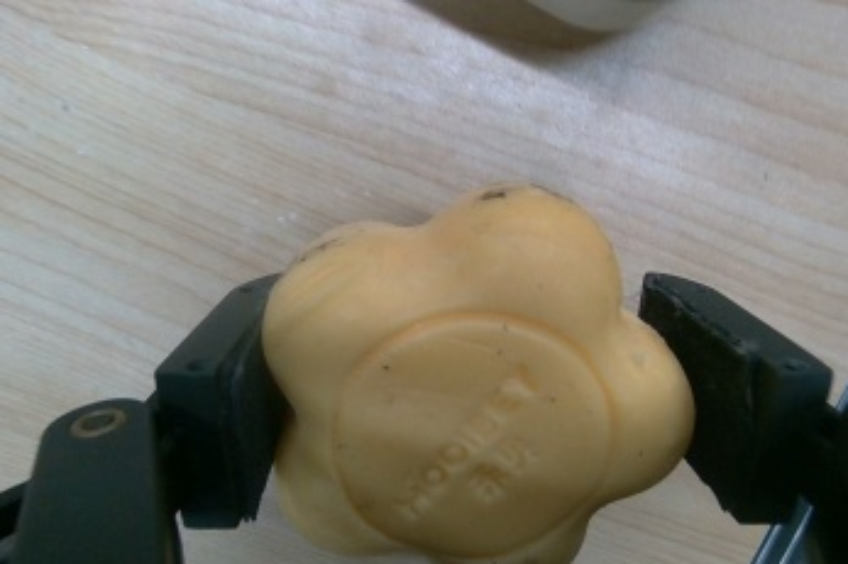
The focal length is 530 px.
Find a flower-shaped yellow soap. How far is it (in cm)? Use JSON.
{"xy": [487, 394], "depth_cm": 6.4}
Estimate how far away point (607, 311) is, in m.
0.066
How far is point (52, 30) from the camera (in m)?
0.112
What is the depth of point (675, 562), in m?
0.142
